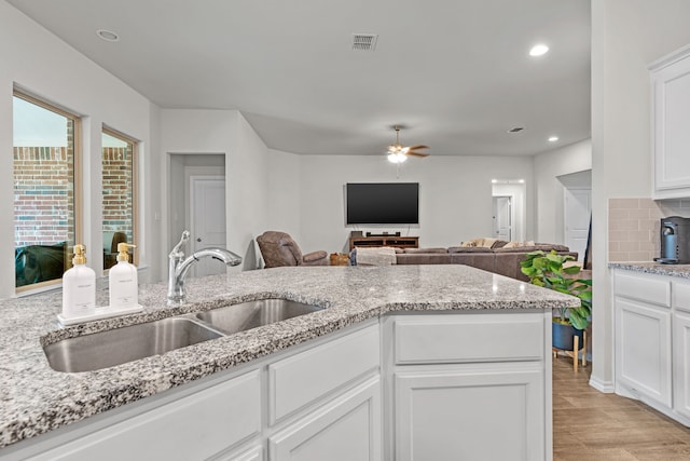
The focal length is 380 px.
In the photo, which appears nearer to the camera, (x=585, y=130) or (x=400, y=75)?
(x=400, y=75)

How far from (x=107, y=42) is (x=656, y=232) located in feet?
15.2

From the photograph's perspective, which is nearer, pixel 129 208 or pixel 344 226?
pixel 129 208

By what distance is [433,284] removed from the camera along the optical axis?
1706 millimetres

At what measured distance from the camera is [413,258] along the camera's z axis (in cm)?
458

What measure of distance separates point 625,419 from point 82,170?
482 cm

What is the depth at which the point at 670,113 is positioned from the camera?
7.95 feet

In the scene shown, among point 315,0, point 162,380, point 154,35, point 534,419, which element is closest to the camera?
point 162,380

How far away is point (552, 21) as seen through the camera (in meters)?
2.99

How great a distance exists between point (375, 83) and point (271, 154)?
13.1ft

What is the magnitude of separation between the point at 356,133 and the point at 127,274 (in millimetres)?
5690

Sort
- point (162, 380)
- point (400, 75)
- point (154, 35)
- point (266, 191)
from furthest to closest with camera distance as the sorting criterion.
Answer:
point (266, 191) > point (400, 75) > point (154, 35) > point (162, 380)

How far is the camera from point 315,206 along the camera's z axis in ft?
27.7

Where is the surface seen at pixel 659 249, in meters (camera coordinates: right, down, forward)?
(2.13, 0.13, 2.57)

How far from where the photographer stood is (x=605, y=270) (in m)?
2.58

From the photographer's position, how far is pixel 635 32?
2561 mm

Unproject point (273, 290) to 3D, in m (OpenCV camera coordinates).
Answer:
(-0.30, 0.25, 1.56)

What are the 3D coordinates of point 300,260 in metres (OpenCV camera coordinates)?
(-0.65, 0.44, 5.50)

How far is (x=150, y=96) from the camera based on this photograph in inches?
185

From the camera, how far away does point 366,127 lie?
6168 mm

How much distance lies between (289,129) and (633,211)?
16.0 feet

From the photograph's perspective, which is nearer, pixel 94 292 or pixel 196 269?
pixel 94 292

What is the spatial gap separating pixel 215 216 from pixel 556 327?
5043mm
